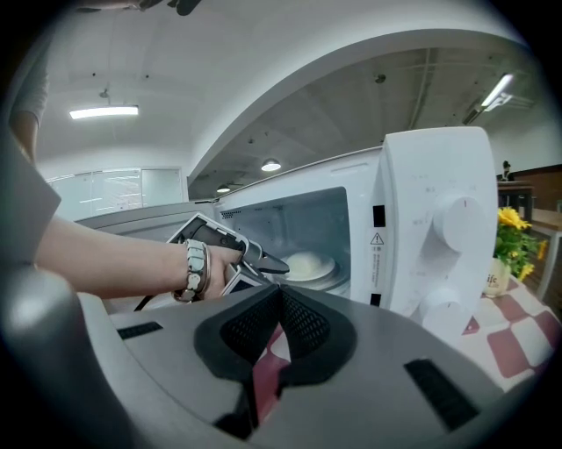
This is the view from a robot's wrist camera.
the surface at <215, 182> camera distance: 4.73 metres
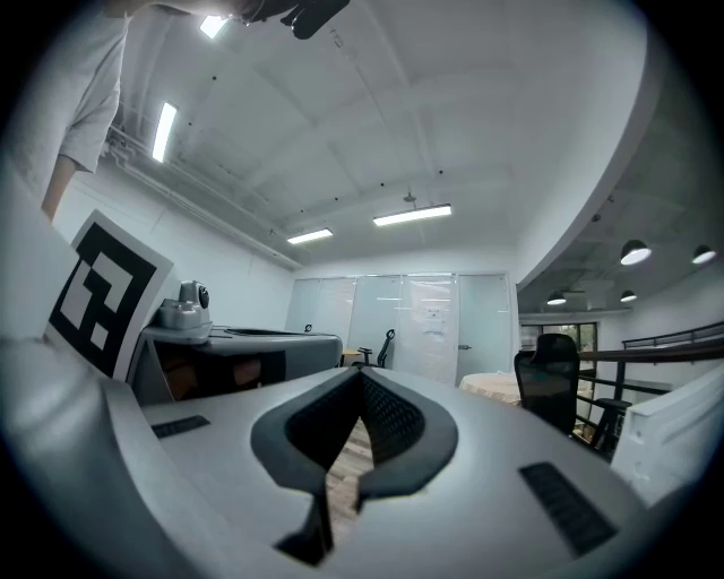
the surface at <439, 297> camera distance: 3.01 metres
